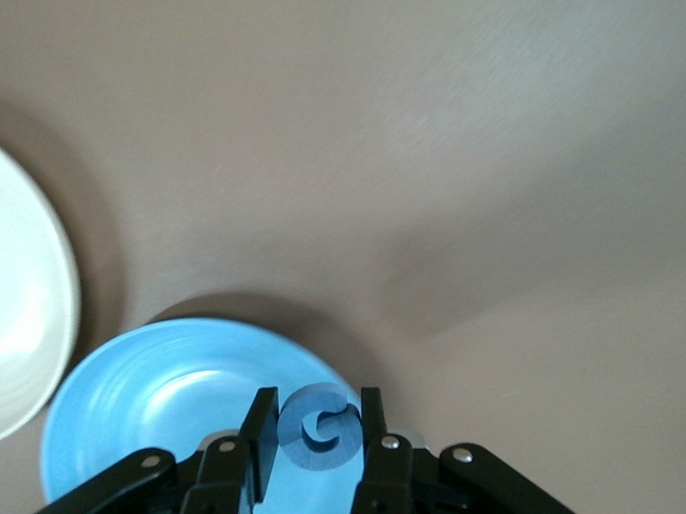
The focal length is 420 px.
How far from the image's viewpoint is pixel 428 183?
214 millimetres

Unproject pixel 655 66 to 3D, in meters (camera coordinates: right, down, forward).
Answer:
(0.147, -0.091, 0.195)

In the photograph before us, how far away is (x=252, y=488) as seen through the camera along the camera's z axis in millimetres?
119

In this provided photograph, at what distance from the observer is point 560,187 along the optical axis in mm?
209

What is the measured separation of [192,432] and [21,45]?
23.4 cm

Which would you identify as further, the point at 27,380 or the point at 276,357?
the point at 27,380

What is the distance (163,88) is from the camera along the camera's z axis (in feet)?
0.712

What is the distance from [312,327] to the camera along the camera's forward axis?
23.4cm

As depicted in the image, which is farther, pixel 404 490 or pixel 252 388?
pixel 252 388

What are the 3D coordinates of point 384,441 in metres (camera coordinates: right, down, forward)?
(0.011, 0.052, 0.117)

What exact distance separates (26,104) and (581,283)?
314 millimetres

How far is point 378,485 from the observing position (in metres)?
0.092

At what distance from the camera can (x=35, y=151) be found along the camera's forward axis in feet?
0.754

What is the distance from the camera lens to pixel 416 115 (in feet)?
0.684

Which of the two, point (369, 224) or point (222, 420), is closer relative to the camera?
point (369, 224)

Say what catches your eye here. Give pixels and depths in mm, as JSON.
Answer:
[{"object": "blue plate", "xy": [162, 387], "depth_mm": 244}]

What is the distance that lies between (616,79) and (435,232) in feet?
0.369

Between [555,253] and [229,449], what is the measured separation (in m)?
0.182
